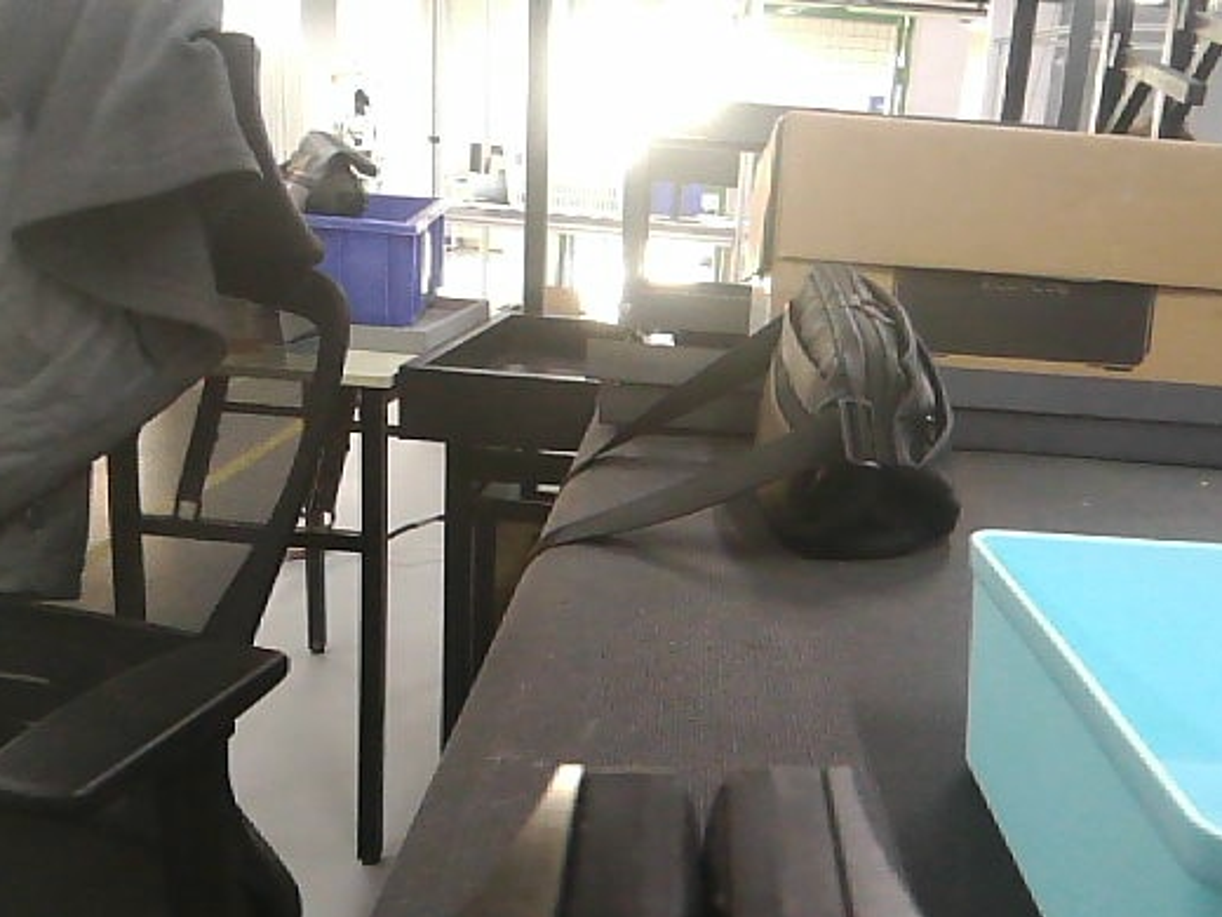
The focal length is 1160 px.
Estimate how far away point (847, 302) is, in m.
0.808
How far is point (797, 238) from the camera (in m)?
1.095
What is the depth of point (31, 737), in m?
0.755
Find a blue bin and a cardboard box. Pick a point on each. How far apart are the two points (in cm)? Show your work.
Blue bin: pixel (1216, 727), depth ≈ 47.7 cm
Cardboard box: pixel (1108, 257), depth ≈ 107.6 cm
Offset across the image ≈ 36.9 cm
Depth offset = 107.6 − 47.7 = 59.9 cm
Total distance = √(offset across the image² + depth offset²) = √(36.9² + 59.9²) = 70.4 cm
